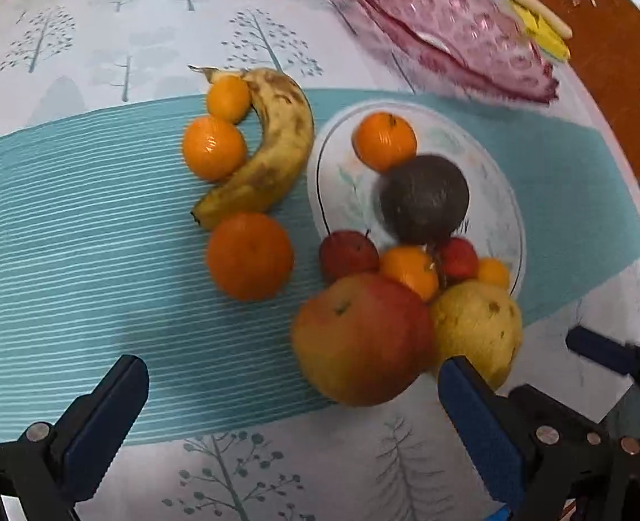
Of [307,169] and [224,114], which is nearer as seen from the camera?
[224,114]

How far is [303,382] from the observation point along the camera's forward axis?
7.55 inches

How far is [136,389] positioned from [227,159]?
5.41 inches

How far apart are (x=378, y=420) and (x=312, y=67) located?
283mm

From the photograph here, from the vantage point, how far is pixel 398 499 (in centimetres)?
18.2

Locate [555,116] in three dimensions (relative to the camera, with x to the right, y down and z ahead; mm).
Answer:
(356, -210, 396)

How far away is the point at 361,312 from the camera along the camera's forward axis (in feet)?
0.50

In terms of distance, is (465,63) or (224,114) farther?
(465,63)

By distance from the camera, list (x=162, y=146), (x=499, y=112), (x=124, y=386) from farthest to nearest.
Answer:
(x=499, y=112)
(x=162, y=146)
(x=124, y=386)

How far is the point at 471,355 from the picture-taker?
158mm

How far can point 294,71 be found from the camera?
0.27 m

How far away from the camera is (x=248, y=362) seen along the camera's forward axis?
0.611 feet

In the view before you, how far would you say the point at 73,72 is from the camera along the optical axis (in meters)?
0.21

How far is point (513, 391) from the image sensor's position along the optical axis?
13.4 centimetres

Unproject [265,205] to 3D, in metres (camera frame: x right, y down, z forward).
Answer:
(-0.031, -0.031, 0.197)

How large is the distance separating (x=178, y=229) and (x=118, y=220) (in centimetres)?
4.1

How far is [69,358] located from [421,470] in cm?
23.0
